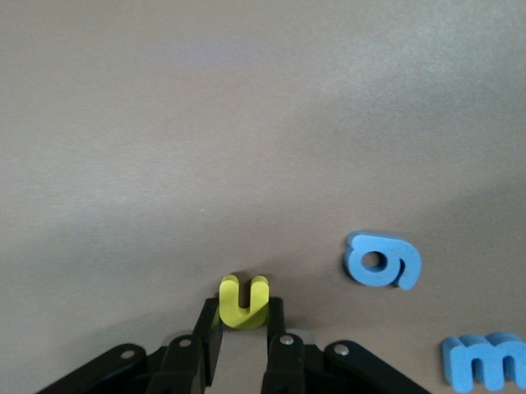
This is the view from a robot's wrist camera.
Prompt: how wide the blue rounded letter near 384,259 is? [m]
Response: 0.025 m

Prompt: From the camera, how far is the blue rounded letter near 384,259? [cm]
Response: 15.1 cm

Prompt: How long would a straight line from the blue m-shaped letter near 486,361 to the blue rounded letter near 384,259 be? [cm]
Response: 6.8 cm

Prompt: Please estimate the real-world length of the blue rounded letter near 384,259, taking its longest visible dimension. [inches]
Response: 1.4 in

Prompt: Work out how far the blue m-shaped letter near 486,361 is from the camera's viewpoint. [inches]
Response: 5.9 in

